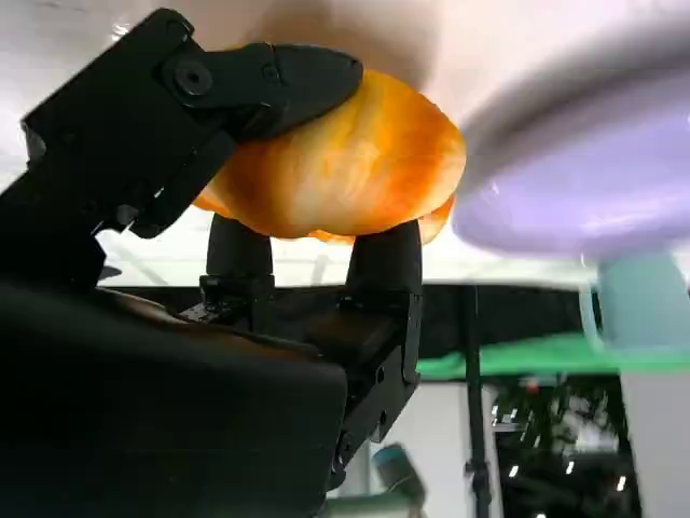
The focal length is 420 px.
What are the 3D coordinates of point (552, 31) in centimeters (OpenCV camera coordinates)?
(6.8, -7.6, 13.7)

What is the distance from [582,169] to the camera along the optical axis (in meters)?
0.222

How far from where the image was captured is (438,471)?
2.085 meters

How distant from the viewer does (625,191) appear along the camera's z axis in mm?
247

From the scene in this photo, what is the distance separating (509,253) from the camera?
11.20 inches

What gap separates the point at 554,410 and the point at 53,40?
450.8cm

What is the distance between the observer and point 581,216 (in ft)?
0.901

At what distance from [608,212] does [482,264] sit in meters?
0.174

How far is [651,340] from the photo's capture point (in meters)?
0.377

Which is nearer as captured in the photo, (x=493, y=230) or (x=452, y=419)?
(x=493, y=230)

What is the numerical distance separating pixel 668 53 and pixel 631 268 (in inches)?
12.03

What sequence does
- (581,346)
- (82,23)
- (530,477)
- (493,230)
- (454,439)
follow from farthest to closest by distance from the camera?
(530,477) > (454,439) > (581,346) > (493,230) > (82,23)

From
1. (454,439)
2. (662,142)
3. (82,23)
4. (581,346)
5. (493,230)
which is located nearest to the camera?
(82,23)

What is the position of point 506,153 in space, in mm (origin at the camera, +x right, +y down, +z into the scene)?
(69, -47, 181)

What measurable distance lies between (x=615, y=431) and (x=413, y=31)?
4671 mm

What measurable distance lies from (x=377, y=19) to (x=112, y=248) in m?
0.316

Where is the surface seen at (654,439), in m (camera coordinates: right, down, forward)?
(1.617, 0.925, 2.184)

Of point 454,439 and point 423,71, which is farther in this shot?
point 454,439

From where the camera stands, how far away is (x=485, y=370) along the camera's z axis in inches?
33.32

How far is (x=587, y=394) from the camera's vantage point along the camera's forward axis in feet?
12.780

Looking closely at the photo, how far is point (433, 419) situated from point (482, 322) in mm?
1551

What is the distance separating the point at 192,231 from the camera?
1.056ft

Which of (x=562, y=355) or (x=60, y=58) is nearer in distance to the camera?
(x=60, y=58)
